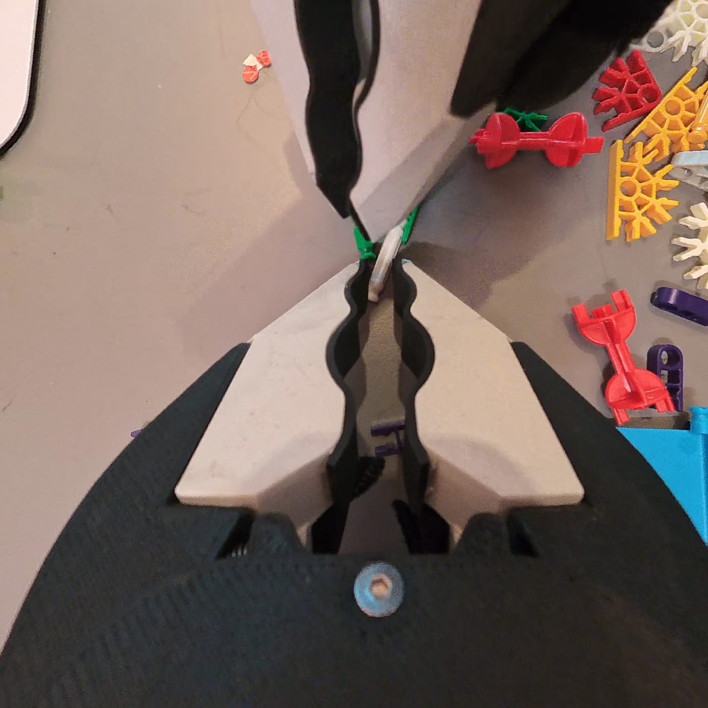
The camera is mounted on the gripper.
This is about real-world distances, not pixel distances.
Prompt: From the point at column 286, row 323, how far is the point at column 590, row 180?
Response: I get 13.1 cm.

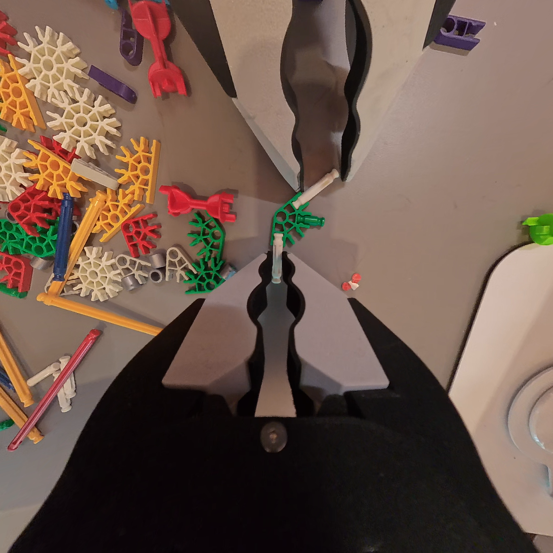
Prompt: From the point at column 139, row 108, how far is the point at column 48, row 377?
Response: I get 20.9 cm.

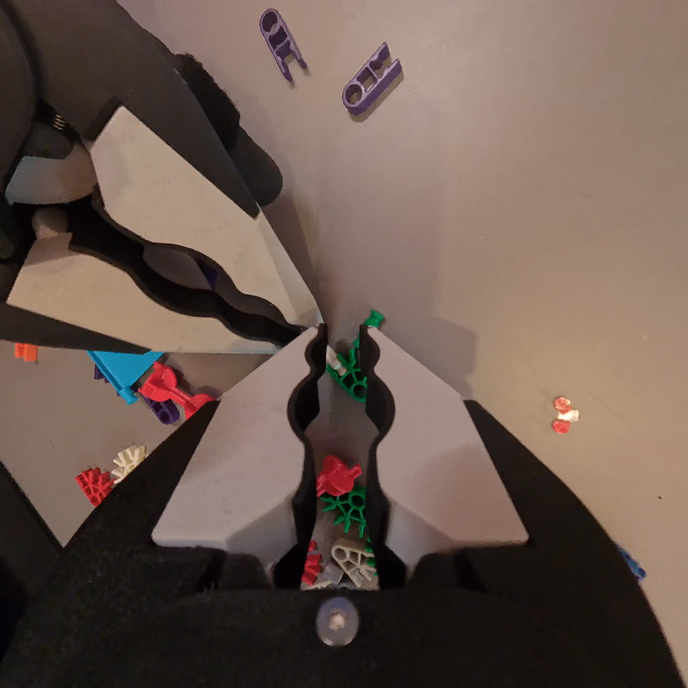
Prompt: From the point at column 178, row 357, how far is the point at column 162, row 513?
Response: I get 14.5 cm.

